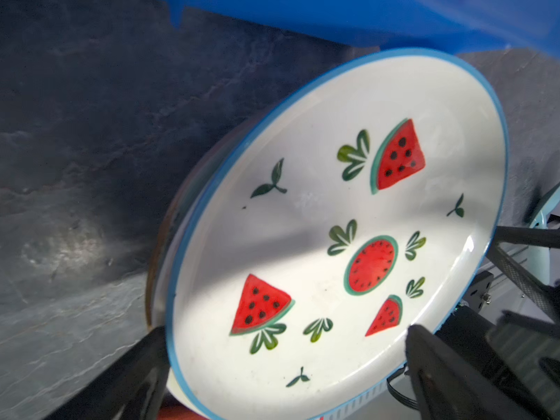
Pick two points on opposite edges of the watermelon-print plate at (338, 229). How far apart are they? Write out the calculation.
Actual size ≈ 18.3 cm
Edges: (182, 389), (490, 86)
Size in pixels = sqrt((490 - 182)^2 + (389 - 86)^2) = 432 px
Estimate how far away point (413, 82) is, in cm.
9.6
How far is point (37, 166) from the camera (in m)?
0.088
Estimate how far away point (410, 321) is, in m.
0.186
